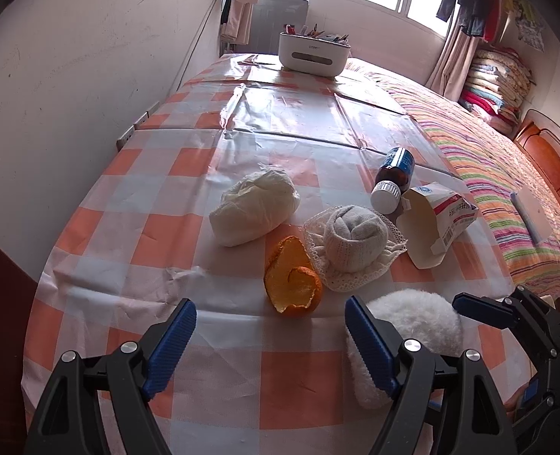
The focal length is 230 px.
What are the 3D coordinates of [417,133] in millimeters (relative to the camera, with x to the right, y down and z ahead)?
(313, -216, 433)

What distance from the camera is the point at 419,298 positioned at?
0.429ft

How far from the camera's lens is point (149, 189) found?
0.702 ft

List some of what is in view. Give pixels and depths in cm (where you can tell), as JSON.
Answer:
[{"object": "rolled white lace sock", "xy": [354, 242]}, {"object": "white cap", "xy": [386, 198], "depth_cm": 21.7}, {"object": "orange peel", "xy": [292, 284], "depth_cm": 14.7}, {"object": "checked tablecloth", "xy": [156, 246], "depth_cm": 17.5}, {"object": "open medicine carton", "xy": [437, 223], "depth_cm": 19.3}, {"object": "white organizer box", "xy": [314, 54], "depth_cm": 50.6}]

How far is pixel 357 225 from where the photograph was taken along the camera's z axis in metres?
0.17

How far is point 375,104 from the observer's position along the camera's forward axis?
492 mm

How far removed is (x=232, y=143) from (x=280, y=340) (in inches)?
9.35

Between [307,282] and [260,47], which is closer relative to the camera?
[307,282]

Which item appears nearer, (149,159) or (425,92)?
(149,159)

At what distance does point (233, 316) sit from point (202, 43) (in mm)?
1213

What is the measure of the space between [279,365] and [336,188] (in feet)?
0.63

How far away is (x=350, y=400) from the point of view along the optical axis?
12.1 cm

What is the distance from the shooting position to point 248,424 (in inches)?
4.16

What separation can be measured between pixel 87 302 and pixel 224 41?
1.63 metres

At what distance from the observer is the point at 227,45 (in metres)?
1.25

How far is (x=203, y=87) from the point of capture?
1.354ft

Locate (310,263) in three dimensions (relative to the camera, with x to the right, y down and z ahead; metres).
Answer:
(0.023, 0.027, 0.173)

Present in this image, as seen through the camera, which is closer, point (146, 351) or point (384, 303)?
point (146, 351)
